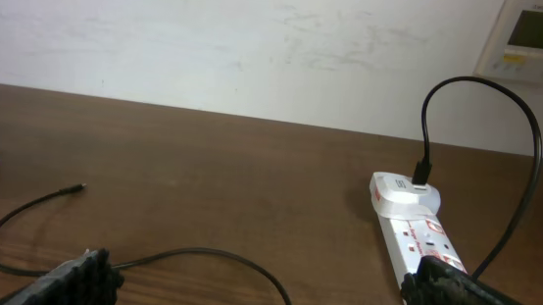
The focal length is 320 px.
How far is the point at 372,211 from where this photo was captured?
0.412m

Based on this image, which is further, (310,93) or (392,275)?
(310,93)

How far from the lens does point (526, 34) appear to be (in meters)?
0.529

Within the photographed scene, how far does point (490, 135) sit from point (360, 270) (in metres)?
0.486

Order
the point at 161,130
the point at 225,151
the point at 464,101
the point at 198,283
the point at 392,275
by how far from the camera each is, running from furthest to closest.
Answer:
the point at 464,101 → the point at 161,130 → the point at 225,151 → the point at 392,275 → the point at 198,283

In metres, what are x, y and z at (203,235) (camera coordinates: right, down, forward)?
(-0.073, 0.089, 0.337)

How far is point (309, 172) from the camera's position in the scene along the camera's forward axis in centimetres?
47.9

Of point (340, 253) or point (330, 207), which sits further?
point (330, 207)

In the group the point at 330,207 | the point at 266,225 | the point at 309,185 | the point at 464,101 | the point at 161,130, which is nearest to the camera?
the point at 266,225

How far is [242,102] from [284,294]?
1.351 ft

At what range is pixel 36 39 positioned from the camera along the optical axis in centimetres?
58.6

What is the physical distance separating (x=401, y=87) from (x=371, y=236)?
33.6 cm

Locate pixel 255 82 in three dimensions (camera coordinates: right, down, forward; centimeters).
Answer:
(-3.1, -13.2, 60.3)

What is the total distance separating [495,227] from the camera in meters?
0.420

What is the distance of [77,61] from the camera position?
0.601 m

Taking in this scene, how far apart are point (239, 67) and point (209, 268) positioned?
395 millimetres

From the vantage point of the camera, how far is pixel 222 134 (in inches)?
21.61

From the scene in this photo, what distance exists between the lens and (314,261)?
12.79 inches

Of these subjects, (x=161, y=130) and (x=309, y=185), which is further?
(x=161, y=130)

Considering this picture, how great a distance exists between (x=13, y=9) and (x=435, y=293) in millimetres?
760

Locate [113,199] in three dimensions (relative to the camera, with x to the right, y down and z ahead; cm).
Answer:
(-18.6, 5.5, 36.8)

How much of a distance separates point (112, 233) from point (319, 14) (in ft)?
1.497

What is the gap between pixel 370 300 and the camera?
0.292m
